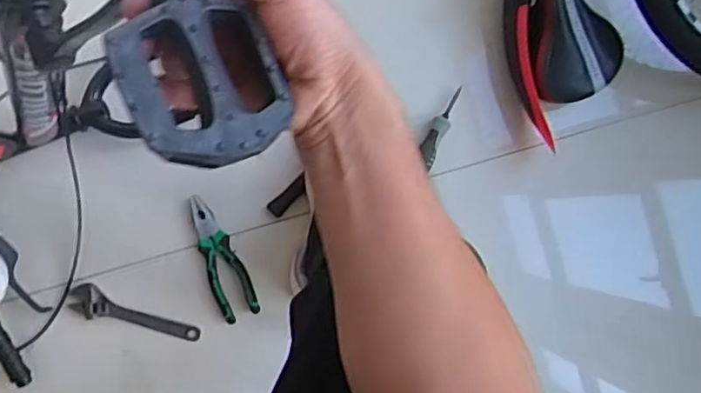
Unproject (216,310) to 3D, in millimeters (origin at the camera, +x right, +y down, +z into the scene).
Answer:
(-193, 166, 904)

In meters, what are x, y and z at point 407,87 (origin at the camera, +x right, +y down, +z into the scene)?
(0.085, -0.164, 0.934)

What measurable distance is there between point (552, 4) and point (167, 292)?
26.31 inches

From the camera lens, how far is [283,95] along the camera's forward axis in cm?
33.0

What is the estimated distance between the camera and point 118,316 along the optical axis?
895mm

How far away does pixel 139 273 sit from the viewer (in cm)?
89.3

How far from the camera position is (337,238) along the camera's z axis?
1.210ft

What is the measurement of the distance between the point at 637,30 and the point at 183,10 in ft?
2.72

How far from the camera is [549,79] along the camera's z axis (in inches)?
33.89

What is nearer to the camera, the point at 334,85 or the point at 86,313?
the point at 334,85

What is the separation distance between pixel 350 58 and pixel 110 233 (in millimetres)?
646

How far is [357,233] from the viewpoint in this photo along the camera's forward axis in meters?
0.36

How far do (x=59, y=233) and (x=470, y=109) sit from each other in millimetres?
618

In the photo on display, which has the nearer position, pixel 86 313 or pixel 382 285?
pixel 382 285

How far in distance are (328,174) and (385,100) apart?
0.178 ft

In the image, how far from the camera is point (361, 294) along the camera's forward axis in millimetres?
363

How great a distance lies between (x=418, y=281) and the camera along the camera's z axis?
13.60 inches

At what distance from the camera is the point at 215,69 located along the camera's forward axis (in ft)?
1.05

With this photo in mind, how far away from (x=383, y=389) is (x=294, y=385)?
0.301 feet

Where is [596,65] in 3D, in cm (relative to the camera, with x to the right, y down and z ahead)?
(32.7, -17.4, 82.7)
